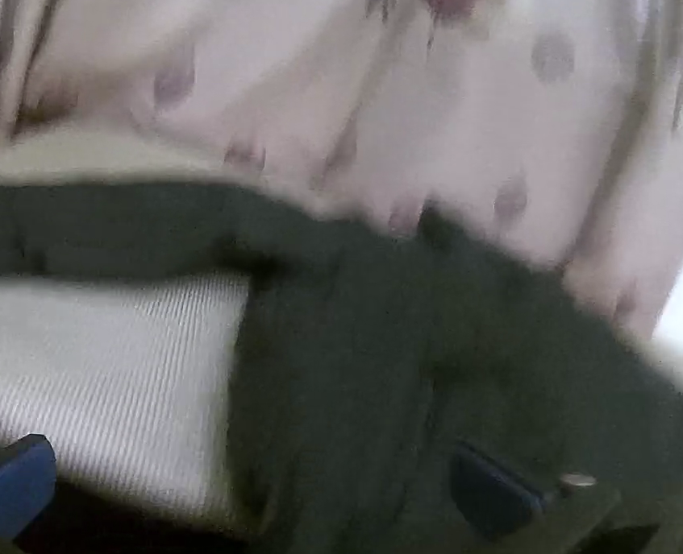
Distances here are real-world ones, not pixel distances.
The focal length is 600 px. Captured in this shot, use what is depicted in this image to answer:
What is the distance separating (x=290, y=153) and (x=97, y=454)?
0.65 metres

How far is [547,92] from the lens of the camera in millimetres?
835

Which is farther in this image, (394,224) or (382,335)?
(394,224)

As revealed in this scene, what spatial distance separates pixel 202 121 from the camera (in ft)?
2.66

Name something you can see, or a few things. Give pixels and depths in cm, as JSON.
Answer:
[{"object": "dark garment", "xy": [424, 341], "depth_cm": 44.9}]

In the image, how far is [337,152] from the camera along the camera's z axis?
833 mm

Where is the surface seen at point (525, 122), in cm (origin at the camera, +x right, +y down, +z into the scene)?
(27.8, -22.9, 85.4)

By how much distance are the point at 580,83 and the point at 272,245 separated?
0.62 m

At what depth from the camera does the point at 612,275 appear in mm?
950

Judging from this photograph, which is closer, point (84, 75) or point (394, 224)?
point (84, 75)

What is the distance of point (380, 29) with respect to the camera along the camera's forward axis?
781 millimetres

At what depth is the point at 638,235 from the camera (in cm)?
92.4

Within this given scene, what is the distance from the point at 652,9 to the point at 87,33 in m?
0.82

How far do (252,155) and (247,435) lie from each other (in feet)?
1.98

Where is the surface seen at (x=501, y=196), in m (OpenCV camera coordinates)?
(0.247, -0.123, 0.902)

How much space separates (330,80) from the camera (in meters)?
0.81

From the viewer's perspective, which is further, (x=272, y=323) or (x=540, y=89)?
(x=540, y=89)

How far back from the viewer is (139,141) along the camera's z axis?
0.77 m
